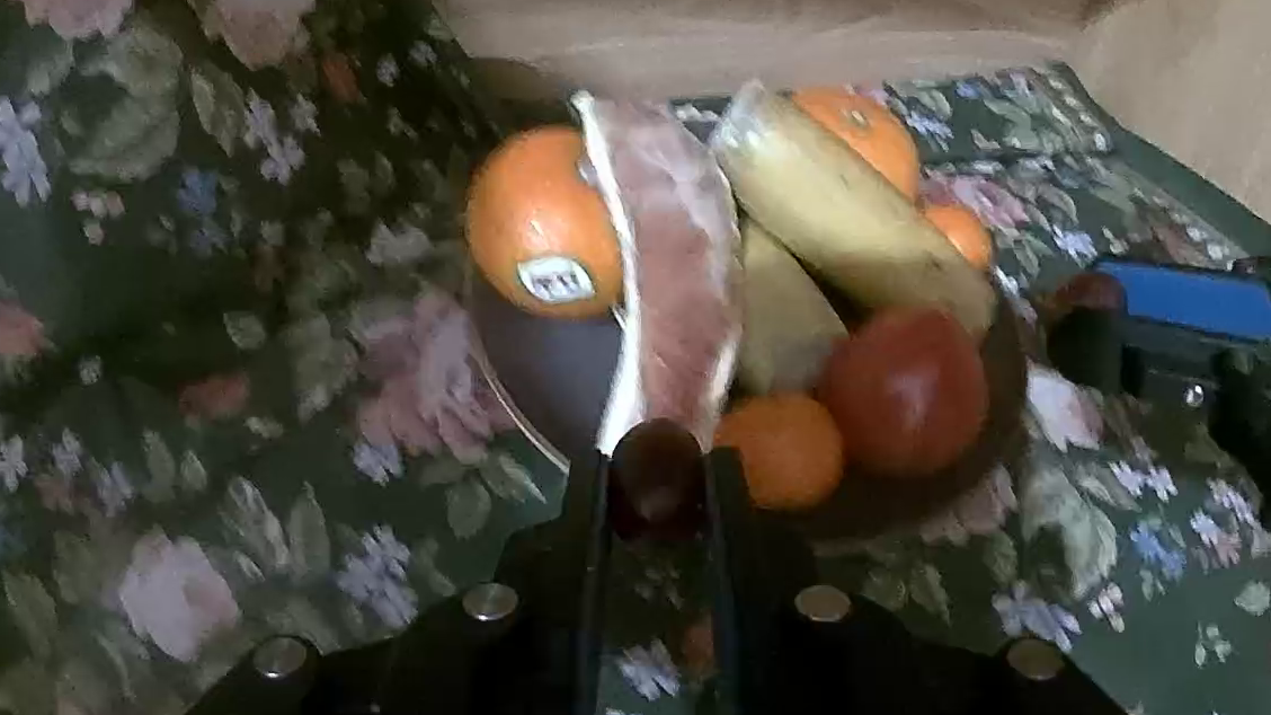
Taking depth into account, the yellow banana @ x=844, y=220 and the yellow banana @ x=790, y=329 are 1.4 in apart.
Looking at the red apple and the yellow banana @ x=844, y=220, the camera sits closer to the red apple.
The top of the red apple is 1.9 in above the table.
